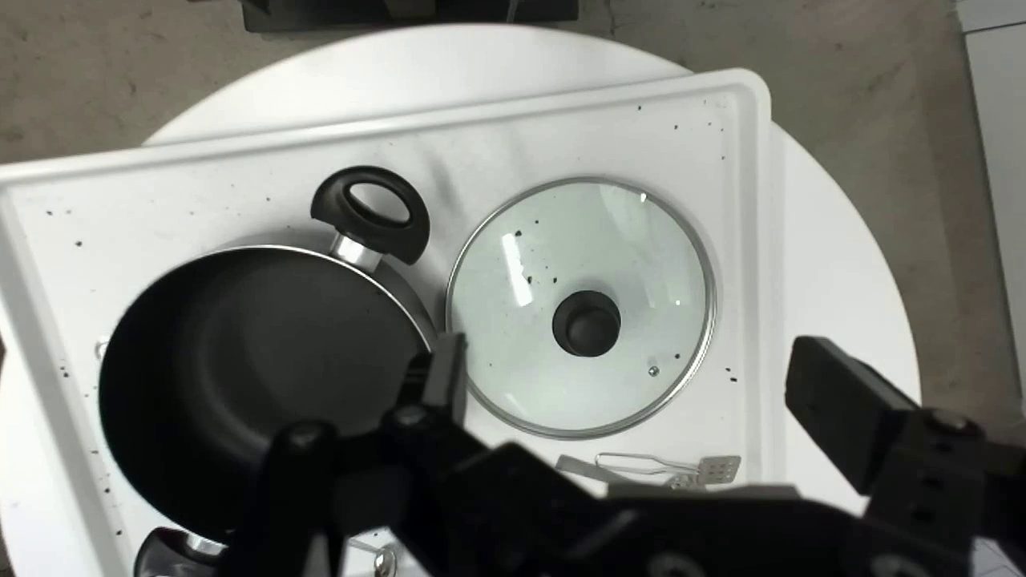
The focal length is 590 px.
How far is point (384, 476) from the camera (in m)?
0.110
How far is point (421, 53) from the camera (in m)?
0.494
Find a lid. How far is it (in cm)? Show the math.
Position in the image: (582, 299)
Endpoints: (540, 187), (625, 427)
Span in pixels = sqrt((625 - 540)^2 + (427 - 187)^2) = 255 px
Physical span ≈ 24.4 cm
Distance from the camera = focal length * physical span / span in pixels = 590 * 24.4 / 255 = 56.5 cm
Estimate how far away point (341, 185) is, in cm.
42.4
